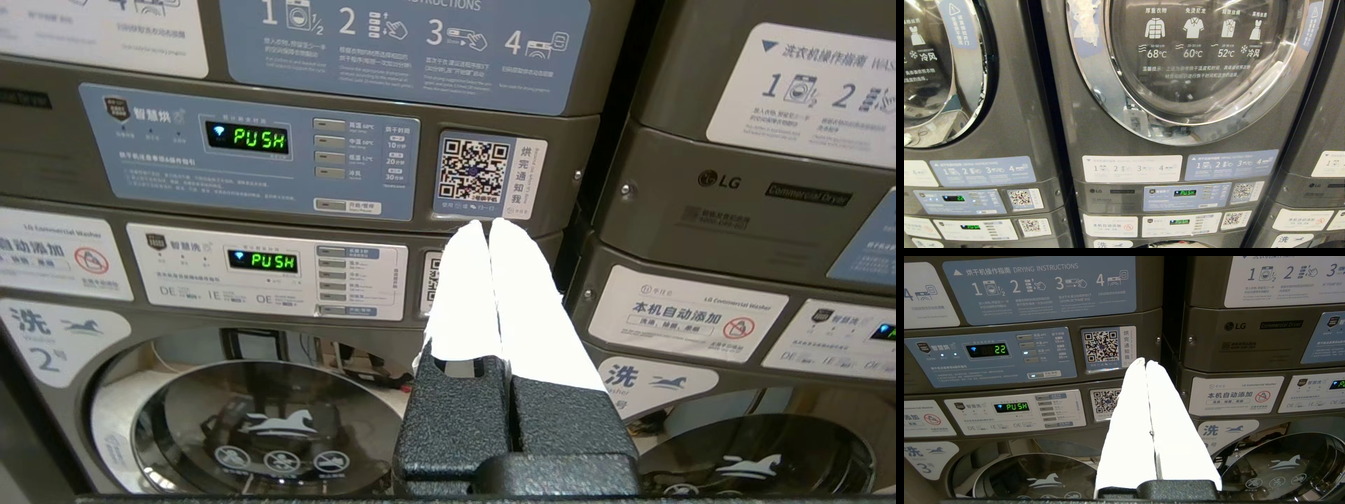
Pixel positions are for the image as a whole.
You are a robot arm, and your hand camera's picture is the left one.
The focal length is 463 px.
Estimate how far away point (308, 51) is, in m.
0.364
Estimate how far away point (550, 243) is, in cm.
51.0
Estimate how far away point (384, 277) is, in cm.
49.9
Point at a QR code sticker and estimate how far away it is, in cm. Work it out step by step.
Pixel: (474, 171)
Endpoints: (436, 173), (537, 182)
Size in the image = √((537 - 436)² + (182 - 173)²) = 101 px
Real size ≈ 9.9 cm
Depth = focal length × real size / size in the image = 463 × 9.9 / 101 = 45.4 cm
